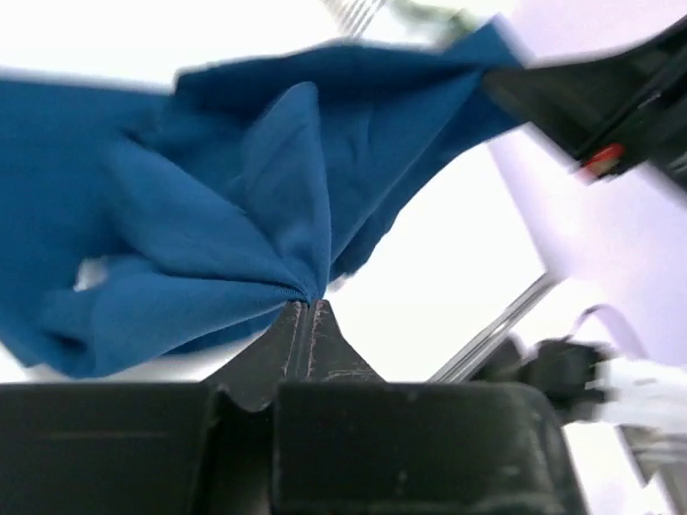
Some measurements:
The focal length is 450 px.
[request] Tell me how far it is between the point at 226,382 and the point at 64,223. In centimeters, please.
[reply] 34.4 cm
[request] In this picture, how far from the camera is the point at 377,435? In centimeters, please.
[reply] 3.2 cm
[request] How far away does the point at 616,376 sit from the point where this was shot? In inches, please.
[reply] 18.3 in
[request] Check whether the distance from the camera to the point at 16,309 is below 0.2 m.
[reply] no
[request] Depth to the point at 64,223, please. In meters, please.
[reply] 0.351 m
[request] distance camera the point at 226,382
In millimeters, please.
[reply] 77 mm
